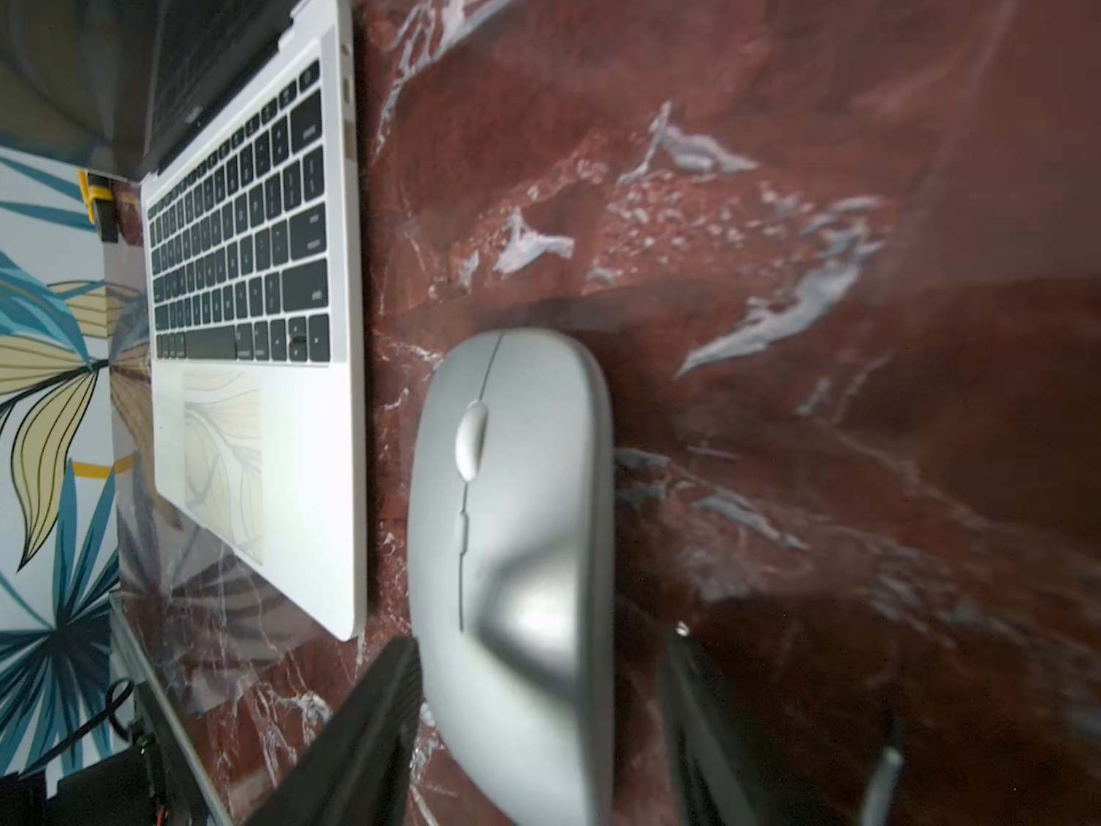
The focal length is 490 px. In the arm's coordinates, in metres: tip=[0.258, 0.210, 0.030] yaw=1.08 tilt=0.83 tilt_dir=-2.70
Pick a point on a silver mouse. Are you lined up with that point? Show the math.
Silver mouse: at (515, 482)
Going straight down, the gripper lands at: (541, 661)
Error right in the image ≈ -0.008 m
Error up in the image ≈ 0.031 m
Image right, in the arm's axes = (cos(yaw), sin(yaw)) = (cos(1.08), sin(1.08)) = (0.471, 0.882)
Image up, in the arm's axes = (-sin(yaw), cos(yaw)) = (-0.882, 0.471)
Move = error right * image right + error up * image up = -0.008 * (0.471, 0.882) + 0.031 * (-0.882, 0.471) = (-0.031, 0.008) m
New position = tip + move = (0.258, 0.210) + (-0.031, 0.008) = (0.227, 0.218) m
Length of the move = sqrt((-0.031)^2 + 0.008^2) = 0.032 m
Lined up (within 0.02 m)? 0.032 >= 0.02, so no
